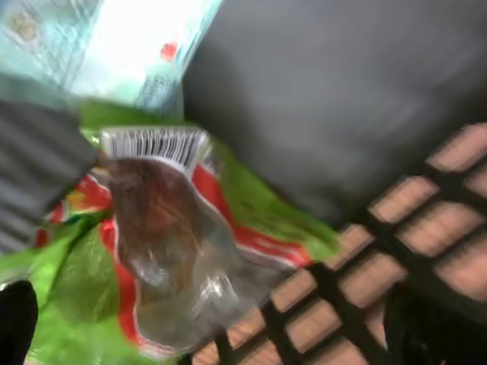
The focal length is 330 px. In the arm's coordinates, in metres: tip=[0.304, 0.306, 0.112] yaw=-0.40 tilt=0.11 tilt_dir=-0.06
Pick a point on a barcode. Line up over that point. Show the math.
Barcode: pixel (170, 143)
Spot straight below the gripper: (191, 209)
Error right in the picture ≈ -0.008 m
Error up in the picture ≈ 0.028 m
Picture right, in the arm's axes = (cos(yaw), sin(yaw)) = (cos(-0.40), sin(-0.40)) = (0.921, -0.389)
Picture up, in the arm's axes = (-sin(yaw), cos(yaw)) = (0.389, 0.921)
Move = error right × picture right + error up × picture up = -0.008 × (0.921, -0.389) + 0.028 × (0.389, 0.921) = (0.004, 0.029) m
Goal = tip + move = (0.304, 0.306) + (0.004, 0.029) = (0.308, 0.335) m
Length of the move = √(0.004² + 0.029²) = 0.029 m
Lined up already (within 0.02 m)? 0.029 ≥ 0.02, so no
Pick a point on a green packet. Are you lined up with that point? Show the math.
Green packet: pixel (209, 214)
Spot straight below the gripper: (191, 209)
Error right in the picture ≈ 0.008 m
Error up in the picture ≈ -0.001 m
Picture right, in the arm's axes = (cos(yaw), sin(yaw)) = (cos(-0.40), sin(-0.40)) = (0.921, -0.389)
Picture up, in the arm's axes = (-sin(yaw), cos(yaw)) = (0.389, 0.921)
Move = error right × picture right + error up × picture up = 0.008 × (0.921, -0.389) + (-0.001) × (0.389, 0.921) = (0.007, -0.004) m
Goal = tip + move = (0.304, 0.306) + (0.007, -0.004) = (0.311, 0.302) m
Length of the move = √(0.007² + (-0.004)²) = 0.008 m
Lined up (within 0.02 m)? 0.008 < 0.02, so yes
